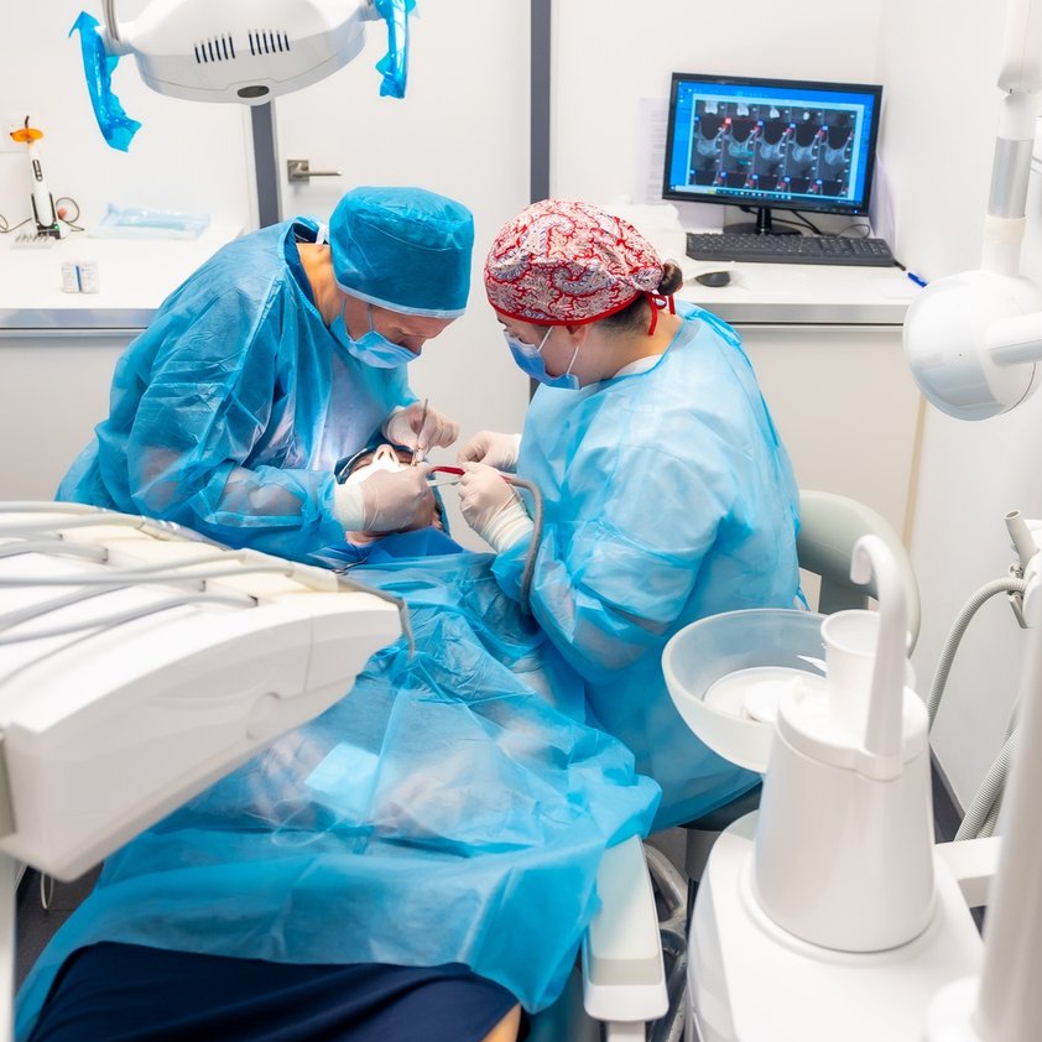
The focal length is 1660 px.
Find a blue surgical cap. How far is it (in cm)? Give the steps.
Pixel: (402, 250)
Edges: (332, 217), (468, 279)
Size in pixels = sqrt((468 - 332)^2 + (279 - 217)^2) = 149 px
Real size ≈ 22.9 cm
Distance = focal length * real size / size in pixels = 1660 * 22.9 / 149 = 255.1 cm
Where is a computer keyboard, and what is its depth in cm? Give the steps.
Pixel: (791, 249)
Edges: (688, 244), (891, 254)
Size in pixels = sqrt((891 - 688)^2 + (254 - 244)^2) = 203 px
Real size ≈ 45.6 cm
Distance = focal length * real size / size in pixels = 1660 * 45.6 / 203 = 372.9 cm
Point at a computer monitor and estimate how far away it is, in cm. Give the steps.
Pixel: (772, 145)
Edges: (668, 137), (874, 151)
Size in pixels = sqrt((874 - 668)^2 + (151 - 137)^2) = 206 px
Real size ≈ 47.9 cm
Distance = focal length * real size / size in pixels = 1660 * 47.9 / 206 = 386.0 cm
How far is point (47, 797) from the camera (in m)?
1.32
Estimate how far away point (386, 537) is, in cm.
269.3
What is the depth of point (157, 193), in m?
3.96
